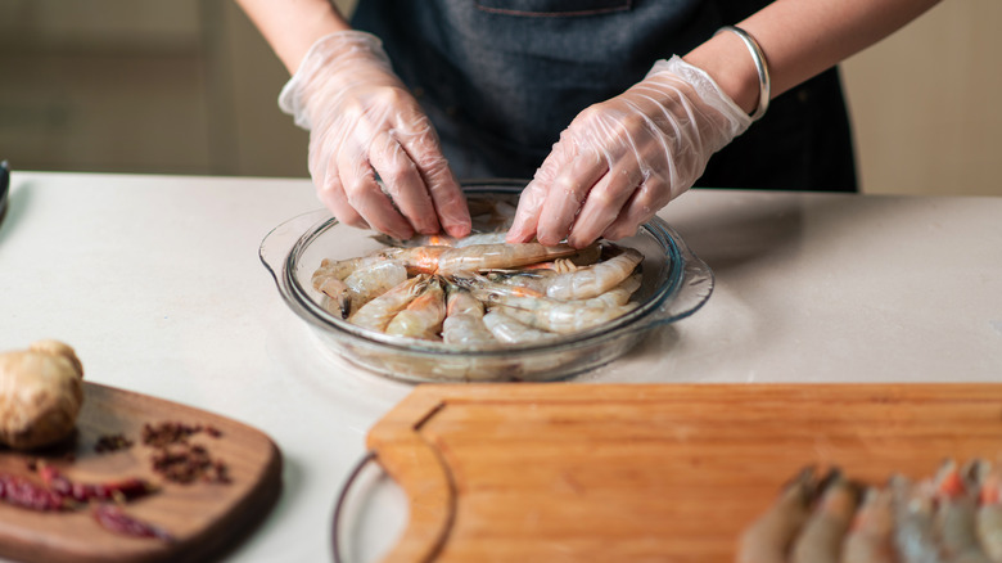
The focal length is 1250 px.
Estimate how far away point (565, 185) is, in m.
0.821
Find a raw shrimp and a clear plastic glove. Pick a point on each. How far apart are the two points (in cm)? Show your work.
Raw shrimp: pixel (556, 312), depth ≈ 77.2 cm
Clear plastic glove: pixel (628, 157), depth ≈ 83.4 cm
Gap in the image plane ≈ 11.4 cm
Depth gap = 83.4 − 77.2 = 6.2 cm
Total distance = √(gap in the image plane² + depth gap²) = √(11.4² + 6.2²) = 13.0 cm
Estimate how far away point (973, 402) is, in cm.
70.3
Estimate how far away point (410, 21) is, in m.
1.125
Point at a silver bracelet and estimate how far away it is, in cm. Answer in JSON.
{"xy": [758, 67], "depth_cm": 89.5}
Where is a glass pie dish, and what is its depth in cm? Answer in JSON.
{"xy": [499, 361], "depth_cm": 72.8}
